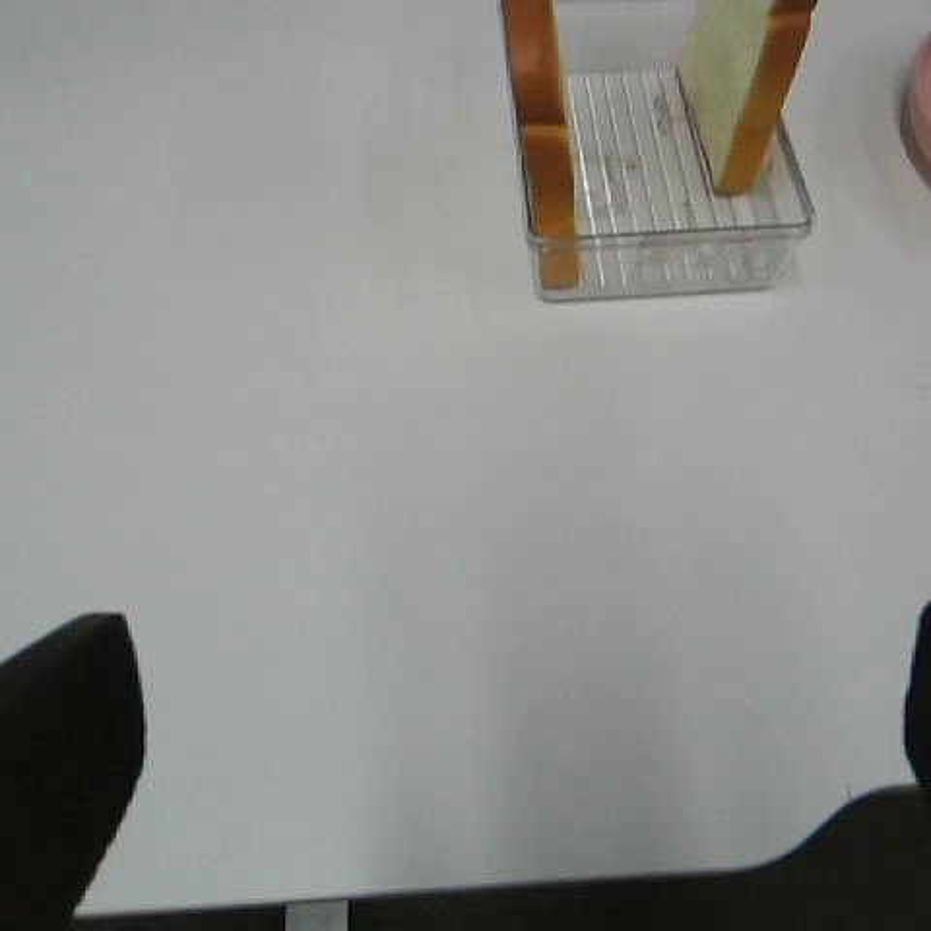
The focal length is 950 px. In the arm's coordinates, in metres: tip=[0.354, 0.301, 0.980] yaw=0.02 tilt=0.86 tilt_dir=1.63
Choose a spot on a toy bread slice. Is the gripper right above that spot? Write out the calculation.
Toy bread slice: pixel (547, 144)
Where the gripper would land: (530, 847)
Gap right in the picture ≈ 0.006 m
Gap up in the picture ≈ 0.265 m
Picture right, in the arm's axes = (cos(yaw), sin(yaw)) = (cos(0.02), sin(0.02)) = (1.000, 0.020)
Picture up, in the arm's axes = (-sin(yaw), cos(yaw)) = (-0.020, 1.000)
Move = gap right * picture right + gap up * picture up = 0.006 * (1.000, 0.020) + 0.265 * (-0.020, 1.000) = (0.001, 0.265) m
Goal = tip + move = (0.354, 0.301) + (0.001, 0.265) = (0.355, 0.566) m
Length of the move = sqrt(0.001^2 + 0.265^2) = 0.265 m
Lined up (within 0.02 m)? 0.265 >= 0.02, so no
